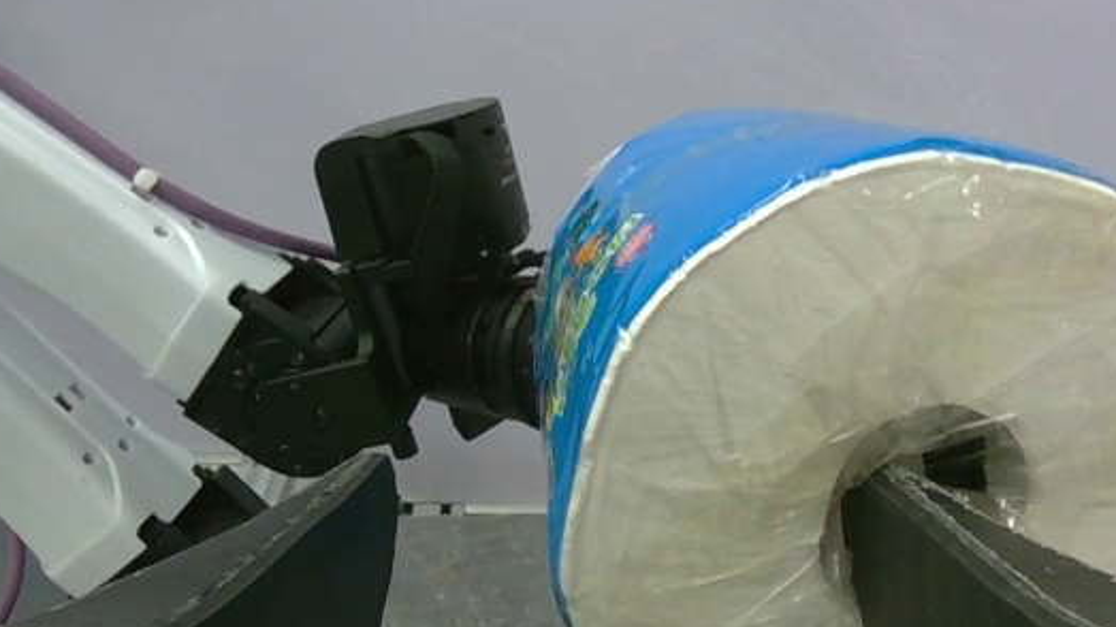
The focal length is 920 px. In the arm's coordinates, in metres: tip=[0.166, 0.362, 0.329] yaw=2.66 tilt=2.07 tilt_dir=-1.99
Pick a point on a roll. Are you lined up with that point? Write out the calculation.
Roll: at (854, 293)
Spot straight below the gripper: below the picture
Gap right in the picture ~ 0.025 m
Gap up in the picture ~ -0.018 m (measured parallel to the ground, though from here the point appears above the landing spot)
Picture right, in the arm's axes = (cos(yaw), sin(yaw)) = (cos(2.66), sin(2.66)) = (-0.886, 0.463)
Picture up, in the arm's axes = (-sin(yaw), cos(yaw)) = (-0.463, -0.886)
Move = gap right * picture right + gap up * picture up = 0.025 * (-0.886, 0.463) + (-0.018) * (-0.463, -0.886) = (-0.014, 0.028) m
New position = tip + move = (0.166, 0.362) + (-0.014, 0.028) = (0.152, 0.390) m
Distance to move = sqrt((-0.014)**2 + 0.028**2) = 0.031 m
Lined up (within 0.02 m)? 0.031 >= 0.02, so no
